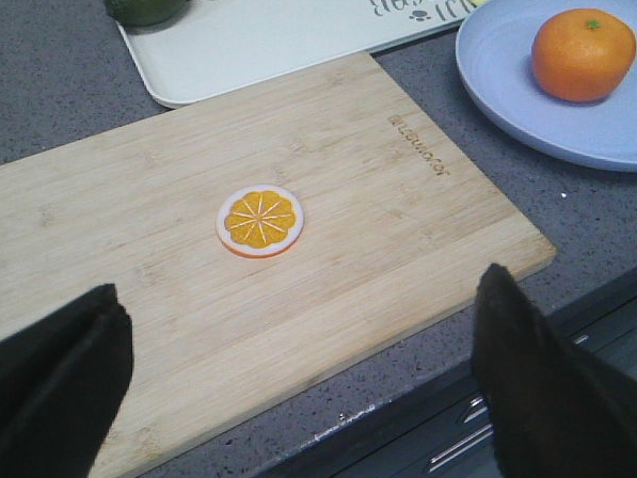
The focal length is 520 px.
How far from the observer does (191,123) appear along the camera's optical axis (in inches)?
15.60

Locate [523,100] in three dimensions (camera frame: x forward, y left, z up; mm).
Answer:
(423, -166, 112)

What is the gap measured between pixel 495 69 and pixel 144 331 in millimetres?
349

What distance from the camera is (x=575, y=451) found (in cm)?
7.6

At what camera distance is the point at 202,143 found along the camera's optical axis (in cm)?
38.4

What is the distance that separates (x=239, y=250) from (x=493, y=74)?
273mm

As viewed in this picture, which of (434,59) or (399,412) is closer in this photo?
(399,412)

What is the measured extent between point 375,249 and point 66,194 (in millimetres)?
211

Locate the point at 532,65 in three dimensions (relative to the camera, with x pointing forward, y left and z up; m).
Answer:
(0.425, -0.175, 0.142)

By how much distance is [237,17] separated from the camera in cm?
49.8

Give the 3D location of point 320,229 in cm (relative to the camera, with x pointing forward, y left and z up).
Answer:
(33.9, -0.1, 0.6)

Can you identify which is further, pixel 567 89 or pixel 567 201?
pixel 567 89

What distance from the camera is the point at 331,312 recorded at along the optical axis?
30.6 cm

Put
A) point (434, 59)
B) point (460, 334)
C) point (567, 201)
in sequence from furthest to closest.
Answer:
1. point (434, 59)
2. point (567, 201)
3. point (460, 334)

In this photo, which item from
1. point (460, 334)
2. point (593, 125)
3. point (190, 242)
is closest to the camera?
point (460, 334)

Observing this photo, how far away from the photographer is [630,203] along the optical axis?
36.2 cm

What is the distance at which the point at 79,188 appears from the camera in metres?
0.358

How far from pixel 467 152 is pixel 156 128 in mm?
237

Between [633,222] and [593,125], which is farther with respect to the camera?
[593,125]

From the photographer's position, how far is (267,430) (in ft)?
0.917

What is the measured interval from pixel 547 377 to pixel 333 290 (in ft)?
0.766

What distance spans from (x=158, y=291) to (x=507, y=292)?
0.253 m

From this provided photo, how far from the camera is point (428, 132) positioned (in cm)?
39.0
